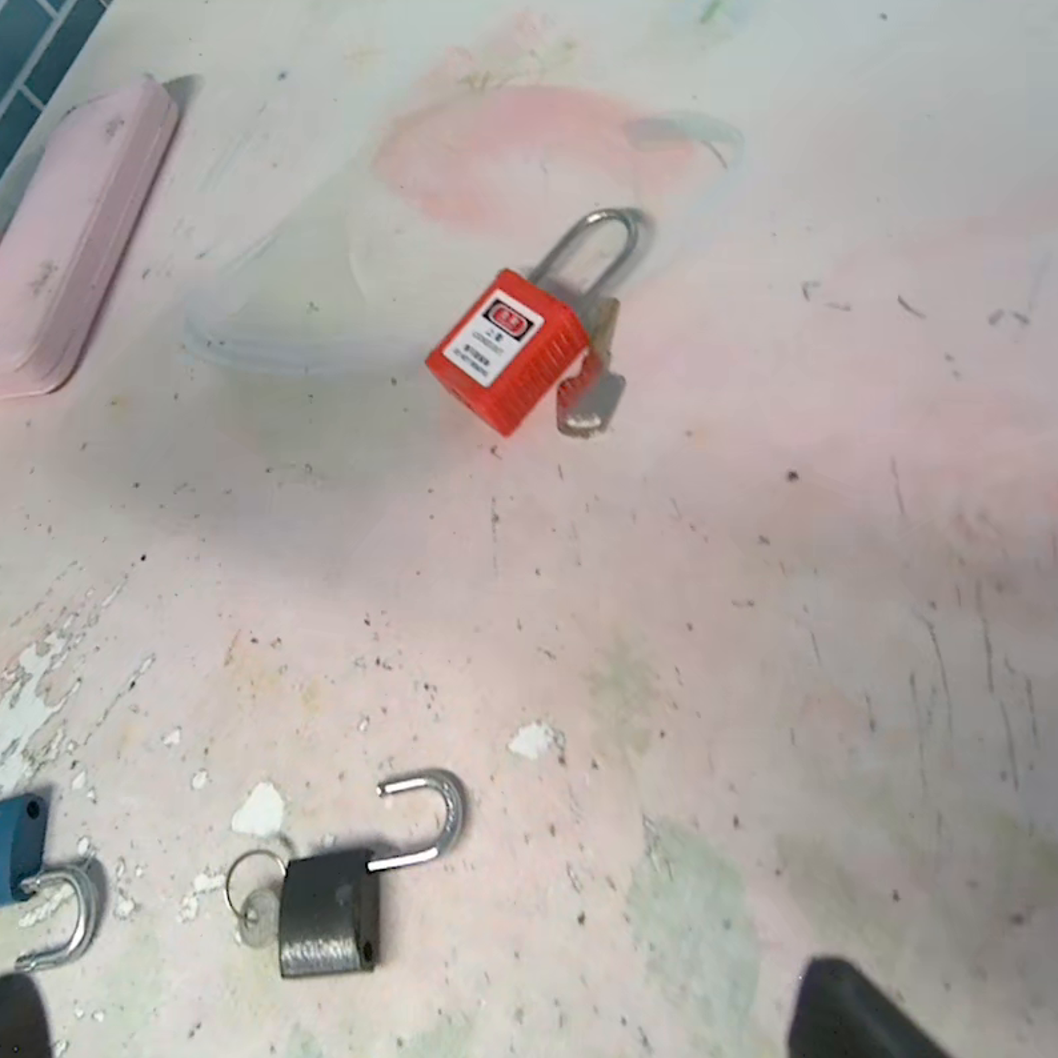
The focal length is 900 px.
Name the smaller of the two real objects: the red padlock or the pink case @ column 35, row 308.
red padlock
In the photo, is the red padlock further right or further left than the blue lock?
right
The pink case @ column 35, row 308 is where the red padlock needs to go. Does it have to move closer to the camera or farther from the camera?
farther
